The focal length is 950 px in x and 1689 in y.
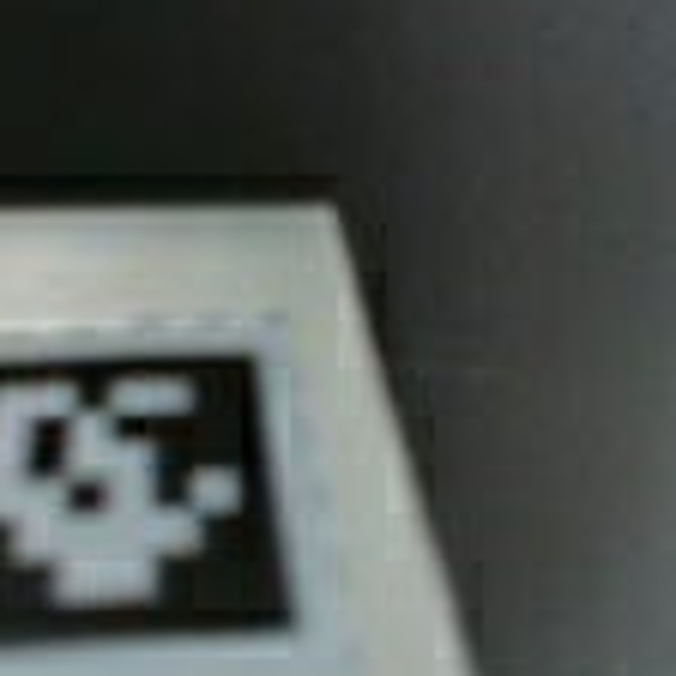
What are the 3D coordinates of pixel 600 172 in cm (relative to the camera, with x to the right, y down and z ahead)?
(2.4, -0.8, 8.8)

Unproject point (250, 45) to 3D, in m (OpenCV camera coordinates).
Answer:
(-0.008, -0.014, 0.081)

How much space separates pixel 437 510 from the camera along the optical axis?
0.093 metres

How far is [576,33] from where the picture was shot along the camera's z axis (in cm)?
8.5

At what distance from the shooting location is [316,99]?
0.083 meters

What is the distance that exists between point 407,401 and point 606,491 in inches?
0.81

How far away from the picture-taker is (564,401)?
0.304ft

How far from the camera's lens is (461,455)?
9.3 centimetres

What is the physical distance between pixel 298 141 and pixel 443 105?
1.3 cm

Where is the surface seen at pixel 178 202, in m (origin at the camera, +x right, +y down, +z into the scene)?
(-0.014, -0.007, 0.084)

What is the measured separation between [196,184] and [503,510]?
0.114ft

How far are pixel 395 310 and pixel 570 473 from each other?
2.0 centimetres

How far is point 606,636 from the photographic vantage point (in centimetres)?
9.9

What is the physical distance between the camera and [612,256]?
9.0 centimetres

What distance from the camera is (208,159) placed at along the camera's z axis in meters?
0.083

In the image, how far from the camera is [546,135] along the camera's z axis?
0.285 feet
